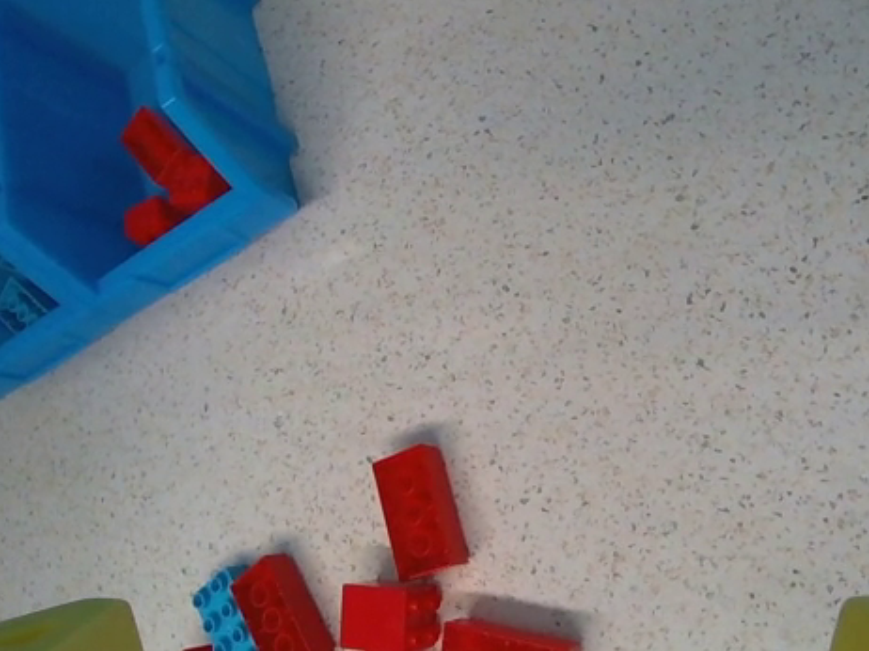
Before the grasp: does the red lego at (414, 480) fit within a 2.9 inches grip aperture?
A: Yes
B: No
A
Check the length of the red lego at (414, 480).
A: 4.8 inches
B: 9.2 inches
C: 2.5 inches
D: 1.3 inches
C
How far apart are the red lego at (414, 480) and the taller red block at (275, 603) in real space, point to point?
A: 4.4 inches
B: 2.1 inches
A
